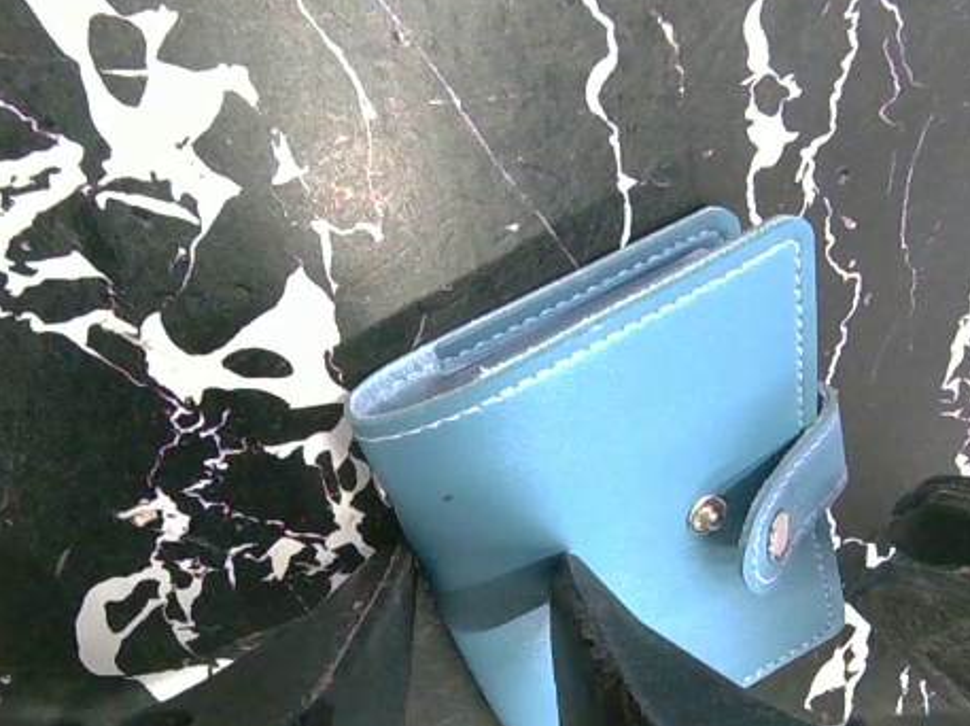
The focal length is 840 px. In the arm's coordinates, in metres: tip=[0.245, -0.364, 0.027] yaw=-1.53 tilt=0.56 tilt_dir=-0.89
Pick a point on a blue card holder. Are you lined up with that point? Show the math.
Blue card holder: pixel (635, 421)
Spot straight below the gripper: (479, 565)
Gap right in the picture ≈ 0.024 m
Gap up in the picture ≈ 0.029 m
Picture right, in the arm's axes = (cos(yaw), sin(yaw)) = (cos(-1.53), sin(-1.53)) = (0.041, -0.999)
Picture up, in the arm's axes = (-sin(yaw), cos(yaw)) = (0.999, 0.041)
Move = gap right × picture right + gap up × picture up = 0.024 × (0.041, -0.999) + 0.029 × (0.999, 0.041) = (0.030, -0.023) m
New position = tip + move = (0.245, -0.364) + (0.030, -0.023) = (0.275, -0.387) m
Distance to move = √(0.030² + (-0.023)²) = 0.038 m
Lined up (within 0.02 m)? 0.038 ≥ 0.02, so no
